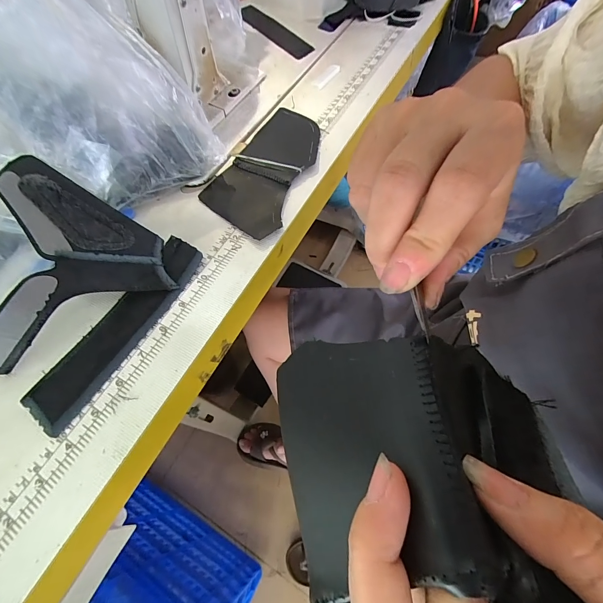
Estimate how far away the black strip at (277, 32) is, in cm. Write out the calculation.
Opposite edges: (241, 8), (307, 55)
Physical size ≈ 12.1 cm
Apparent size = √((307 - 241)² + (55 - 8)²) = 81 px
Focal length ≈ 310 px
Distance from the camera = focal length · physical size / apparent size = 310 · 12.1 / 81 = 46.3 cm
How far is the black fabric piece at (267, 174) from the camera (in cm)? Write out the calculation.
Opposite edges: (316, 124), (225, 221)
Physical size ≈ 14.4 cm
Apparent size = √((316 - 225)² + (221 - 124)²) = 133 px
Distance from the camera = focal length · physical size / apparent size = 310 · 14.4 / 133 = 33.6 cm
